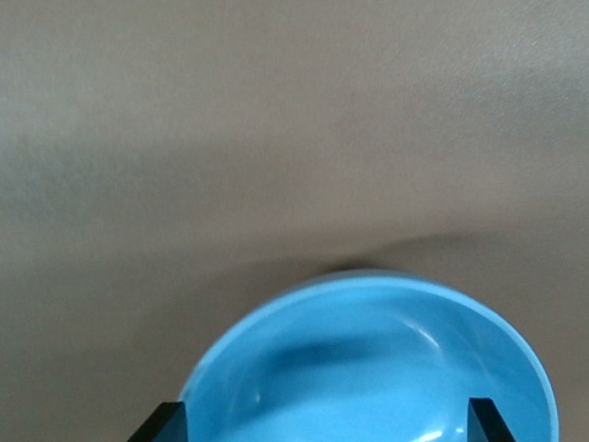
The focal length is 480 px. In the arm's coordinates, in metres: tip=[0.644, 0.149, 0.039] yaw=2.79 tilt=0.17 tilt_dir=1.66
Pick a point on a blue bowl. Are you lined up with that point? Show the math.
Blue bowl: pixel (327, 405)
Going straight down, the gripper lands at: (328, 360)
Offset right in the picture ≈ -0.002 m
Offset up in the picture ≈ -0.021 m
Picture right, in the arm's axes = (cos(yaw), sin(yaw)) = (cos(2.79), sin(2.79)) = (-0.939, 0.344)
Picture up, in the arm's axes = (-sin(yaw), cos(yaw)) = (-0.344, -0.939)
Move = offset right · picture right + offset up · picture up = -0.002 · (-0.939, 0.344) + (-0.021) · (-0.344, -0.939) = (0.009, 0.019) m
New position = tip + move = (0.644, 0.149) + (0.009, 0.019) = (0.653, 0.168) m
Distance to move = √(0.009² + 0.019²) = 0.021 m
Lined up (within 0.02 m)? 0.021 ≥ 0.02, so no
